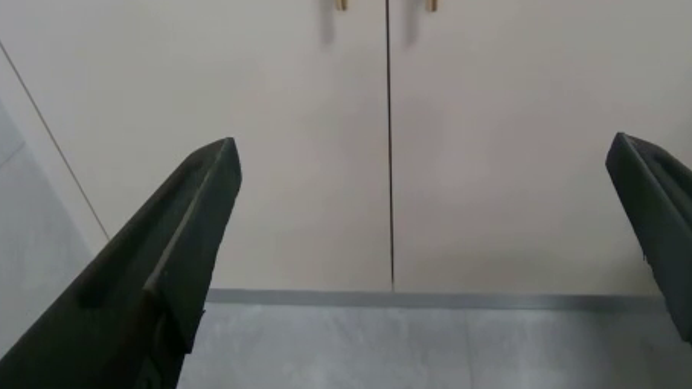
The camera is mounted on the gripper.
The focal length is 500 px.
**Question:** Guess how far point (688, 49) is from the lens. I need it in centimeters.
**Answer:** Around 47.0 centimeters.

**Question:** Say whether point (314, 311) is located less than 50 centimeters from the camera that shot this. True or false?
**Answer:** false

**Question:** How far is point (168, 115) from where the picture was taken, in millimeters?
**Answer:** The camera is 587 millimeters from point (168, 115).

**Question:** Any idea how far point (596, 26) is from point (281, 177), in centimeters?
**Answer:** That's roughly 40.2 centimeters.

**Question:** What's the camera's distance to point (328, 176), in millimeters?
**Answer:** 637 millimeters or so.

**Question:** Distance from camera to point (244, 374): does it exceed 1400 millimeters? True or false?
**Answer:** false

